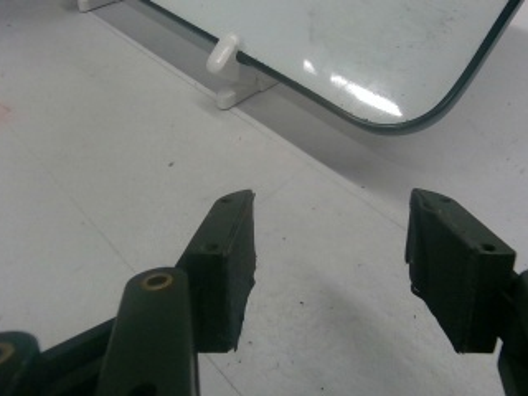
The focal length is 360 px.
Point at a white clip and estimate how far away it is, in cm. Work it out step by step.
Location: (249, 80)
Endpoints: (219, 41), (248, 96)
Size in pixels = sqrt((248 - 219)**2 + (96 - 41)**2) = 62 px
Actual size ~ 3.4 cm
Depth = focal length * actual size / size in pixels = 360 * 3.4 / 62 = 19.7 cm
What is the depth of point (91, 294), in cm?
14.0
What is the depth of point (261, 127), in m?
0.20
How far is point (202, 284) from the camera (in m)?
0.07
